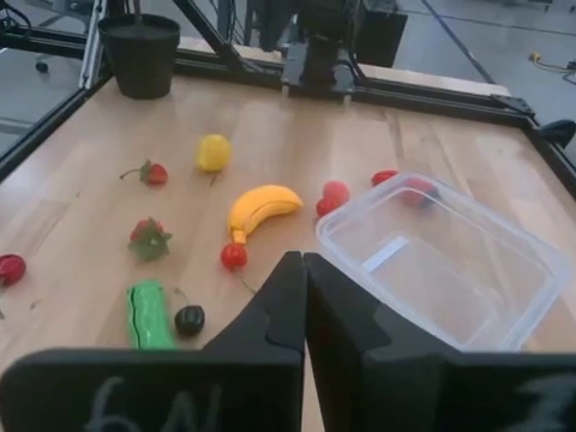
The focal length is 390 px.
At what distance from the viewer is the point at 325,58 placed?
65.5 centimetres

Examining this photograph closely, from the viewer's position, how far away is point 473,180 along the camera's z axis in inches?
22.12

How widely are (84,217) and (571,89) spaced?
409.8 centimetres

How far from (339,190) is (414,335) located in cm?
40.0

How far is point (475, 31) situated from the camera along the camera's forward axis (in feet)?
14.005

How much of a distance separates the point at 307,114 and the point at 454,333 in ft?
1.329

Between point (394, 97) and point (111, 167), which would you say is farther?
point (394, 97)

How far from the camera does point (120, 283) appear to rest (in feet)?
1.121

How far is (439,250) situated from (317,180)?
16.7 cm

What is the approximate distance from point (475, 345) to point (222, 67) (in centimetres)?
57.8

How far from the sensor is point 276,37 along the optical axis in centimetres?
39.3

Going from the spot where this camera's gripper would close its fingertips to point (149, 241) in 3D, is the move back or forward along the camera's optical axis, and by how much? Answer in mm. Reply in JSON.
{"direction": "forward", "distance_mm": 244}

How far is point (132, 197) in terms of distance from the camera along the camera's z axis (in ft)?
1.405

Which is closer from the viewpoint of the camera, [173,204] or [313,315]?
[313,315]

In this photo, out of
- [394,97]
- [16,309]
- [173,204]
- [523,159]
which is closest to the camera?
[16,309]

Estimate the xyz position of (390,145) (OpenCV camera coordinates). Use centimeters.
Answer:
(15.4, -10.7, 60.1)

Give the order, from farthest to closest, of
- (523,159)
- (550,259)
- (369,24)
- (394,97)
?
(369,24)
(394,97)
(523,159)
(550,259)

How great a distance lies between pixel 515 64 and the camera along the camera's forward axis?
3649mm

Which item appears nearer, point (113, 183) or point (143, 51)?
point (113, 183)

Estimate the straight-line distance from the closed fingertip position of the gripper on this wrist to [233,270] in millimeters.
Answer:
272

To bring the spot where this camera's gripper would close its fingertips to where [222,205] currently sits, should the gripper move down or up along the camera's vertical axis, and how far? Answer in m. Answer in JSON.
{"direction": "up", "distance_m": 0.030}

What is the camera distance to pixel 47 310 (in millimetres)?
310

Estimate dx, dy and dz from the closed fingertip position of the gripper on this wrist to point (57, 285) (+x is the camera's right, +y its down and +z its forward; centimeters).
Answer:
(-20.8, 4.3, 22.0)

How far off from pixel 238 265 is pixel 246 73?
1.433 feet

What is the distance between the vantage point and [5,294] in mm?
314

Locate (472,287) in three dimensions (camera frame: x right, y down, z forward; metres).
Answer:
(0.186, 0.072, 0.407)

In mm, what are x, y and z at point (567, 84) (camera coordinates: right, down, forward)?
(2381, -1126, 3474)
